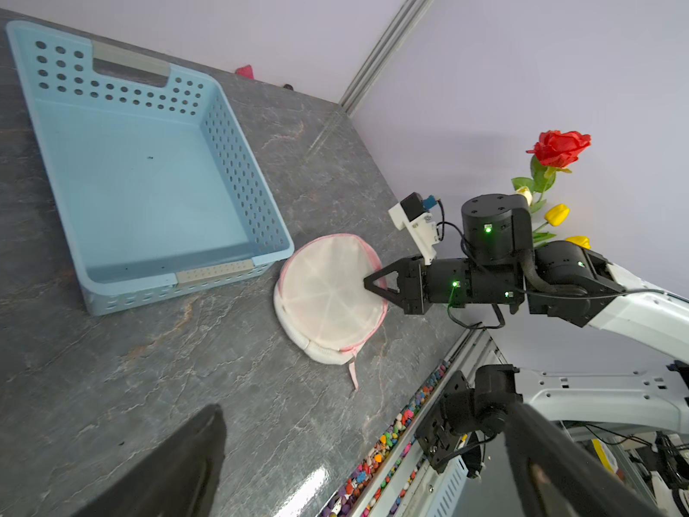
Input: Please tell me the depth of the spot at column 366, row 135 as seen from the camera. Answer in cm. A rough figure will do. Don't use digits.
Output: eighty-six centimetres
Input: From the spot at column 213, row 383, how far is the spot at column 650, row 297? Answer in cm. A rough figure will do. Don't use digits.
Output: forty-six centimetres
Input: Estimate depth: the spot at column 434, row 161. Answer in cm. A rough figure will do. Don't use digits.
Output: seventy-five centimetres
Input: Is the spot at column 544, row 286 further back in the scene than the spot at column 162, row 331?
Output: no
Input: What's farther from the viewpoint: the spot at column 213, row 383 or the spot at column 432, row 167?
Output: the spot at column 432, row 167
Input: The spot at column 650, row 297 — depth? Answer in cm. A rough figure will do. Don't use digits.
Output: twenty-six centimetres
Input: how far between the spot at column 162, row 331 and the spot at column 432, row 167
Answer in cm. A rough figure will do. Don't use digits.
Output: sixty-seven centimetres
